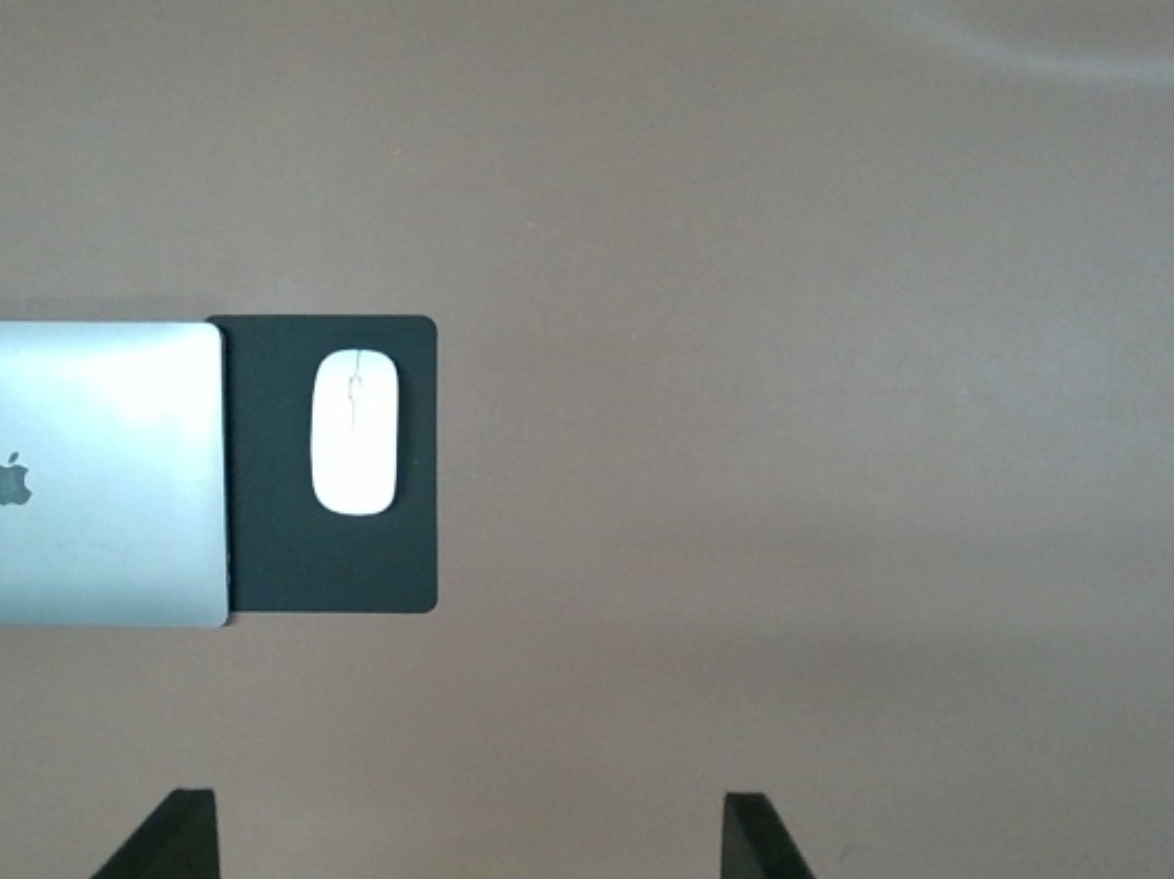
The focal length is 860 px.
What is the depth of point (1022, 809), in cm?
62.6
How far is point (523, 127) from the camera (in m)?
0.577
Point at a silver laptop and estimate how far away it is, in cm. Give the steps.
Pixel: (12, 470)
Edges: (15, 624), (19, 323)
Apparent size = √((19 - 15)² + (624 - 323)²) = 301 px
Physical size ≈ 21.0 cm
Depth = focal length × physical size / apparent size = 860 × 21.0 / 301 = 60.0 cm
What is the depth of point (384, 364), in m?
0.584
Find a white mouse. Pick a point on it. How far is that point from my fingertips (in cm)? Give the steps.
Where the fingertips would meet: pixel (469, 836), depth ≈ 16.4 cm
White mouse: pixel (355, 381), depth ≈ 58.2 cm
Forward = object depth - fingertip depth = 58.2 - 16.4 = 41.8 cm
Right of the fingertips ≈ -10.3 cm
Down from the fingertips ≈ -15.0 cm
Total distance = √(forward² + right² + down²) = √(41.8² + (-10.3)² + (-15.0)²) = 45.6 cm
